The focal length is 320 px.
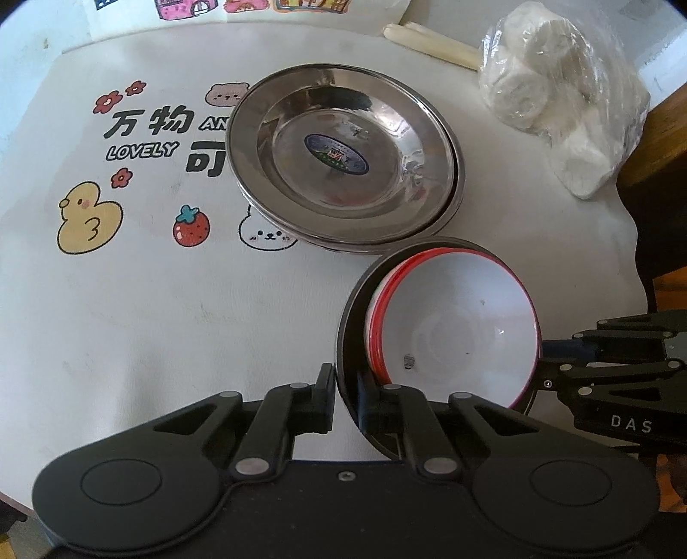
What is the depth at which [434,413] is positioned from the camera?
95 millimetres

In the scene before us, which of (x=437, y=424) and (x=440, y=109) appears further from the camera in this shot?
(x=440, y=109)

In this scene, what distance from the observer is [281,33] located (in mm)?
251

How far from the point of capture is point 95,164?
184 millimetres

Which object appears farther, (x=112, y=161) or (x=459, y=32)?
(x=459, y=32)

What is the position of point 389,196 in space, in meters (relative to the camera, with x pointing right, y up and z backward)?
(0.031, 0.071, -0.217)

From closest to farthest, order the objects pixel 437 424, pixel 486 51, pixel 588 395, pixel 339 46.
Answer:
pixel 437 424
pixel 588 395
pixel 486 51
pixel 339 46

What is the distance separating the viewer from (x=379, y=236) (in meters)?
0.186

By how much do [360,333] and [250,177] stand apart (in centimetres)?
11.3

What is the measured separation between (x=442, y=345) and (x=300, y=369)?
85mm

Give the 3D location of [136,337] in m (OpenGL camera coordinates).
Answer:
(-0.134, -0.026, -0.170)

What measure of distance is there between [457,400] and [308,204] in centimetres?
15.2

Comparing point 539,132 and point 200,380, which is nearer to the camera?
point 200,380

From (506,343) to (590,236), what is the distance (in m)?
0.233

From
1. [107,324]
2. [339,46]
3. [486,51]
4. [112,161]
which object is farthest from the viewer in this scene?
[339,46]

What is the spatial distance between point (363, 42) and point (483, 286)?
298mm

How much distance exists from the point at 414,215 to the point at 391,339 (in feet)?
0.290

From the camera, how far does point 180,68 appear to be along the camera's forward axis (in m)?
0.218

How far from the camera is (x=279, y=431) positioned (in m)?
0.074

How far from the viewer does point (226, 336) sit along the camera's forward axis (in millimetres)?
184

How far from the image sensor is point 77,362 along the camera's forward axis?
0.154 meters

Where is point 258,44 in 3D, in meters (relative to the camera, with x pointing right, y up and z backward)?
(-0.090, 0.257, -0.241)

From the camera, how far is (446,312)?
0.551 ft
